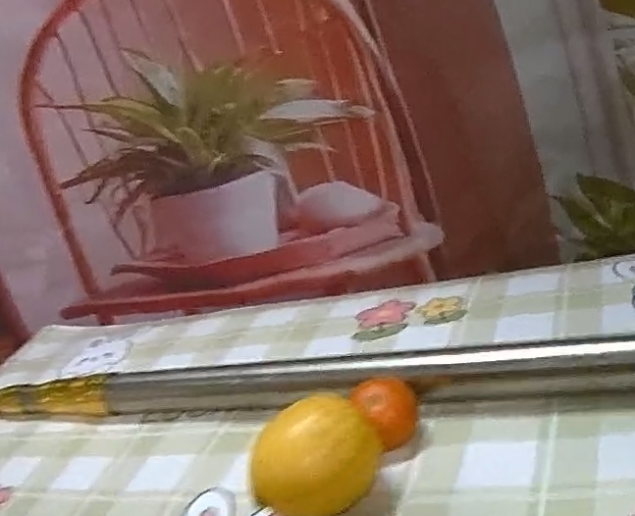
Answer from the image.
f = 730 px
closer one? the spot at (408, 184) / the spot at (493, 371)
the spot at (493, 371)

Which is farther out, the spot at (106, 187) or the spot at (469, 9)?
the spot at (106, 187)

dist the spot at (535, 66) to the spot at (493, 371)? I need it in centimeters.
roughly 37.6 centimeters

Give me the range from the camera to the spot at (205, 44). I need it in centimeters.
roughly 70.1 centimeters

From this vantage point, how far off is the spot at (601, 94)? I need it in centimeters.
roughly 63.0 centimeters

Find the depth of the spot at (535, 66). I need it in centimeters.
roughly 63.8 centimeters

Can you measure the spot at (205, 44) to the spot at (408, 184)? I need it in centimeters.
roughly 24.1 centimeters

